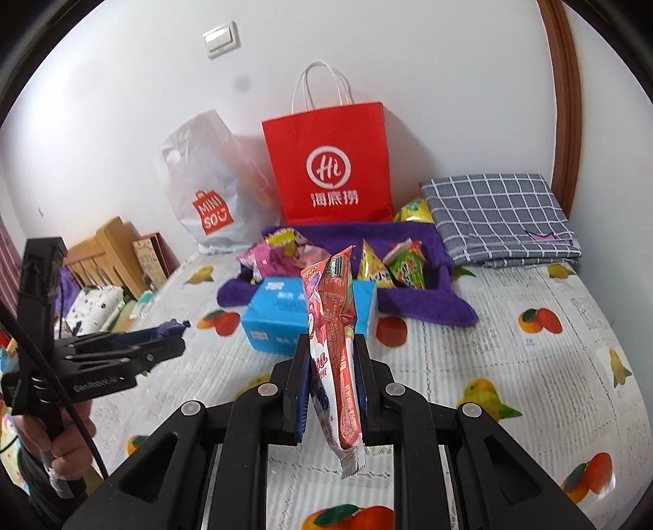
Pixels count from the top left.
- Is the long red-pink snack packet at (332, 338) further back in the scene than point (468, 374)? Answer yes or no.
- no
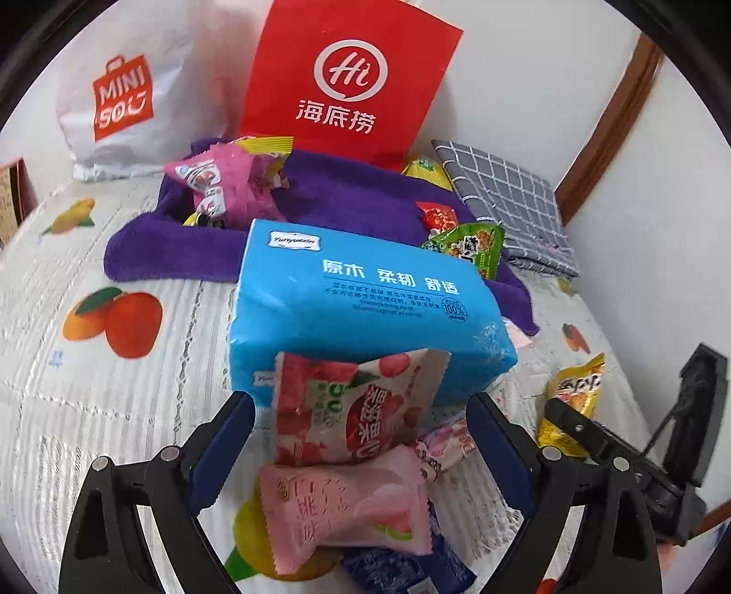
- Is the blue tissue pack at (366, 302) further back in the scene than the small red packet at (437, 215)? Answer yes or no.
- no
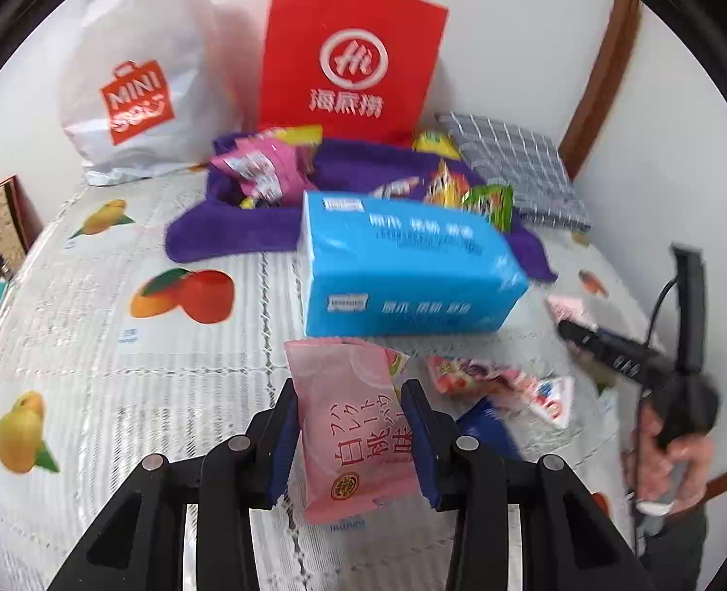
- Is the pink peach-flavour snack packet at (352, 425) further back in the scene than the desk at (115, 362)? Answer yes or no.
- no
